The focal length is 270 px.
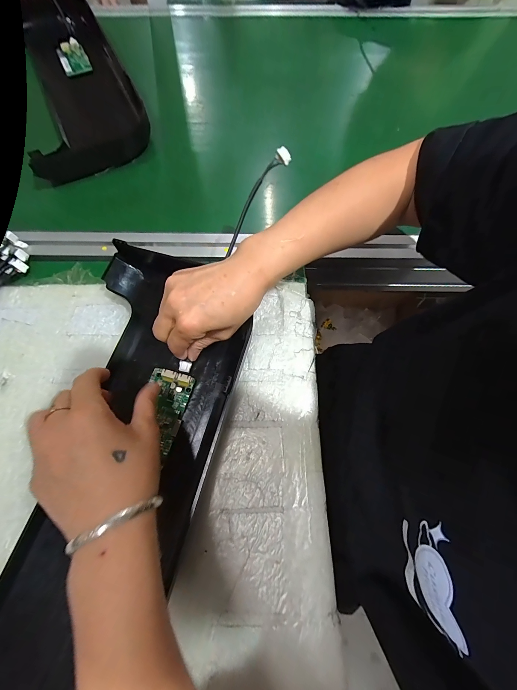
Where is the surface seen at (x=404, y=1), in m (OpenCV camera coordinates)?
(0.330, -0.774, 0.607)

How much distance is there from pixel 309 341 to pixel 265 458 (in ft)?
0.451

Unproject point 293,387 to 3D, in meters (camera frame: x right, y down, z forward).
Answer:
(0.038, 0.047, 0.293)

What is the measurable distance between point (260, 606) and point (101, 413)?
0.688ft

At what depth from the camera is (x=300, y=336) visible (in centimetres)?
31.6

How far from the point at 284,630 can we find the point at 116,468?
0.647ft

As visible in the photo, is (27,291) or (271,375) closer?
(271,375)

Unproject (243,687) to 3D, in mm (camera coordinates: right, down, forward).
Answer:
(-12, 267, 211)

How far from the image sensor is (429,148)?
0.241 meters

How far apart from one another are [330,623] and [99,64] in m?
0.882

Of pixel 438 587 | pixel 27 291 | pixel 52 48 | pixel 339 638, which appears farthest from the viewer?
pixel 52 48

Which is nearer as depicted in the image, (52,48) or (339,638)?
(339,638)

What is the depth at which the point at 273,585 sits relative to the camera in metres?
0.231

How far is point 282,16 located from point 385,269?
0.663 metres

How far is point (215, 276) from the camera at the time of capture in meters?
0.239

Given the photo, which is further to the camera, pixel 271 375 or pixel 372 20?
pixel 372 20

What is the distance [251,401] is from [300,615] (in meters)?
0.182

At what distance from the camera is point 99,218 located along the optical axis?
0.437 metres

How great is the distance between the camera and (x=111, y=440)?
7.08 inches

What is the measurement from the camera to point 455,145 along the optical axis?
8.84 inches

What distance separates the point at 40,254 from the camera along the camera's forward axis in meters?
0.362

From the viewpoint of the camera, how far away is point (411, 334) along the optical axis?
307mm

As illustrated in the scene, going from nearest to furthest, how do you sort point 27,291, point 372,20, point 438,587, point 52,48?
point 438,587 < point 27,291 < point 52,48 < point 372,20
